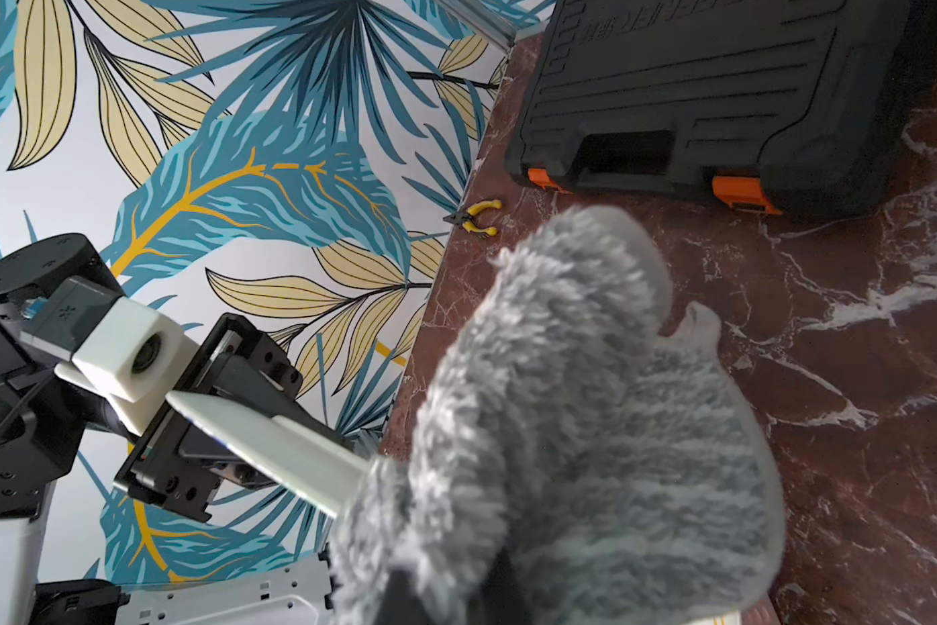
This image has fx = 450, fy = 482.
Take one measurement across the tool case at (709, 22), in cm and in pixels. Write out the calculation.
Physical size ≈ 36.2 cm
Edges: (556, 5), (930, 47)
Size in pixels = √((930 − 556)² + (47 − 5)²) = 376 px
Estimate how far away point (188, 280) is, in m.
0.662
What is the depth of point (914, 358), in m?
0.290
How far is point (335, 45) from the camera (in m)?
0.703
